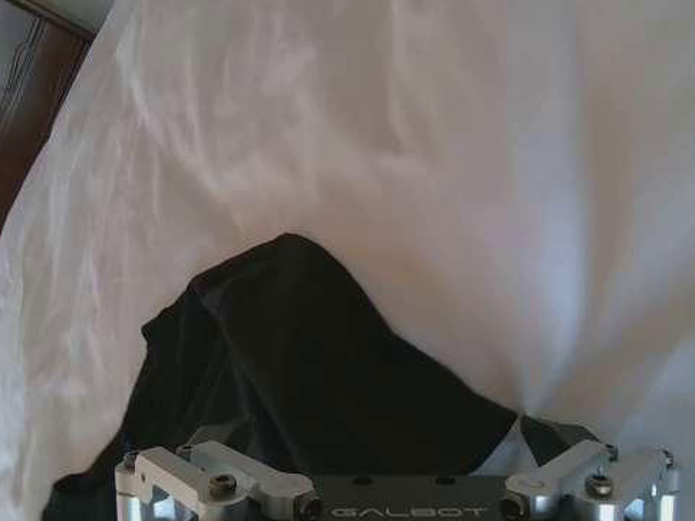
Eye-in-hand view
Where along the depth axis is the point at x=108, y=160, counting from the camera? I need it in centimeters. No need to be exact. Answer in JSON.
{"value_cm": 77}

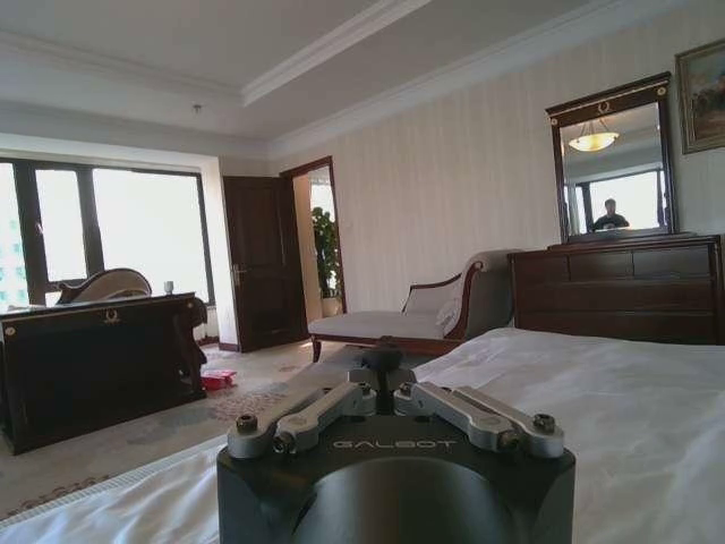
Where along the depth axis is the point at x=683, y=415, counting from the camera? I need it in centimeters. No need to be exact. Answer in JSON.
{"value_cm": 72}

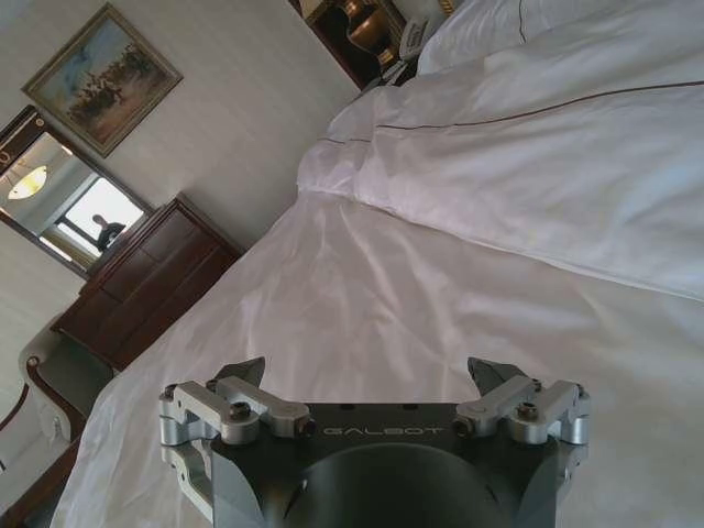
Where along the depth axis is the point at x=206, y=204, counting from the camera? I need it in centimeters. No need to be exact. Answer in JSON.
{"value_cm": 322}

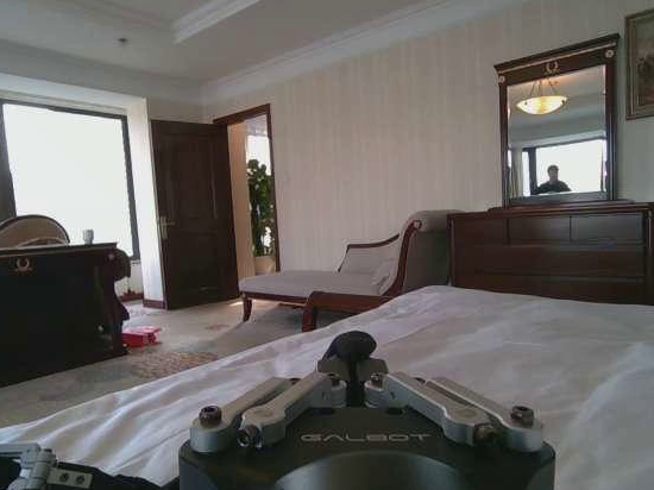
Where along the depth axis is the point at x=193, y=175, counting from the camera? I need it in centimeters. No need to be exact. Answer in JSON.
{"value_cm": 499}

